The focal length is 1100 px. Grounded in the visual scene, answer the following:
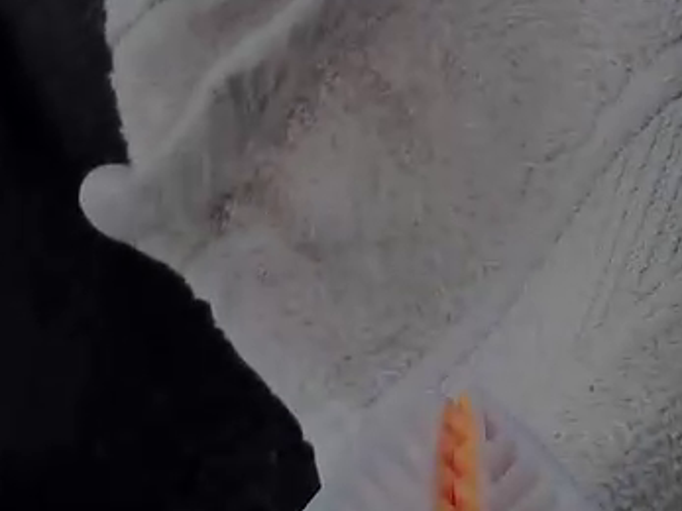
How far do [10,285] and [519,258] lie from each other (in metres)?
0.214

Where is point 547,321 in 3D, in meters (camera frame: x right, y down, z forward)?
(0.026, 0.008, 0.134)

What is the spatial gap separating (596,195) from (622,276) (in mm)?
12

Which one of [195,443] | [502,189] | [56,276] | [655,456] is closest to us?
[655,456]

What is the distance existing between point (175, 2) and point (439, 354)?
2.51 inches

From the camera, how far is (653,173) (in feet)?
0.442

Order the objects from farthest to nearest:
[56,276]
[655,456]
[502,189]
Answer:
[56,276], [502,189], [655,456]

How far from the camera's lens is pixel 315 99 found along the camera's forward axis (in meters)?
0.154

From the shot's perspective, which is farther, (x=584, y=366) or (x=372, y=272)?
(x=372, y=272)

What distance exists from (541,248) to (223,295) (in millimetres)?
52

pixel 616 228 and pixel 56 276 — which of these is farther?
pixel 56 276

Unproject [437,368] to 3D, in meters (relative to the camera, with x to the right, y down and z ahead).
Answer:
(0.013, 0.015, 0.146)

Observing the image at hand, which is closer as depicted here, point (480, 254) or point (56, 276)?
point (480, 254)

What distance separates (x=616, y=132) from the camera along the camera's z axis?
5.52 inches

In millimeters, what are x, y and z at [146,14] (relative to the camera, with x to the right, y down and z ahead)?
(-30, -36, 157)

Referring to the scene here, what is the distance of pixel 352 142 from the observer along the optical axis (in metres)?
0.153

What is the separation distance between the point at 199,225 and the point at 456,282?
0.042m

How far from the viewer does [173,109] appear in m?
0.159

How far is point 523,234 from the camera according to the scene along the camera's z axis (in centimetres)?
14.0

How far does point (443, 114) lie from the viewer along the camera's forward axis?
148 millimetres

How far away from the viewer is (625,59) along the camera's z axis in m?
0.144

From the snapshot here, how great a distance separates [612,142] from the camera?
5.49 inches

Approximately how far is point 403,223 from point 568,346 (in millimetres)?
32
